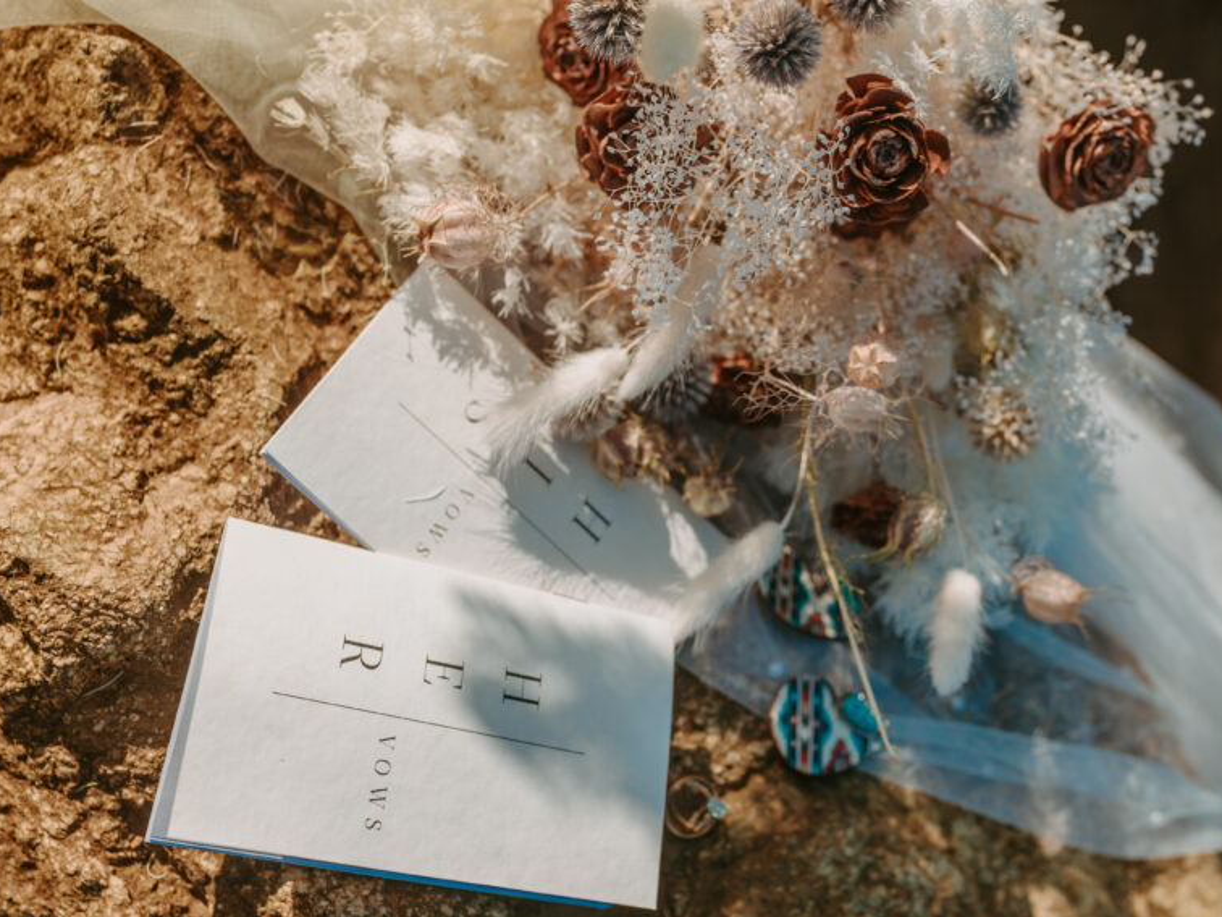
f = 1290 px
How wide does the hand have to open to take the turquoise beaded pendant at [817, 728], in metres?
0.034 metres
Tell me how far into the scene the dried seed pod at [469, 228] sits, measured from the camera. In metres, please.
0.367 metres
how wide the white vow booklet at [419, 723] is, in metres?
0.084 metres
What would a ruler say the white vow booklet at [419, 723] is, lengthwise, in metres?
0.133 metres
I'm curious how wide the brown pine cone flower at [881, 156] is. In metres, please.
0.033 metres
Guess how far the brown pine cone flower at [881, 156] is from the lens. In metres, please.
0.352 metres
